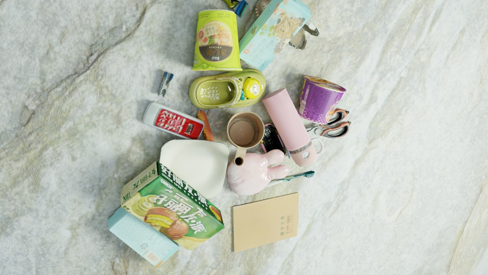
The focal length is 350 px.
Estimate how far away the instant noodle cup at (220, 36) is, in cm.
75.4
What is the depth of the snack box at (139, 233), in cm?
84.6
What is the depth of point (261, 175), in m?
0.878
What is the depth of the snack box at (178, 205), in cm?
82.4
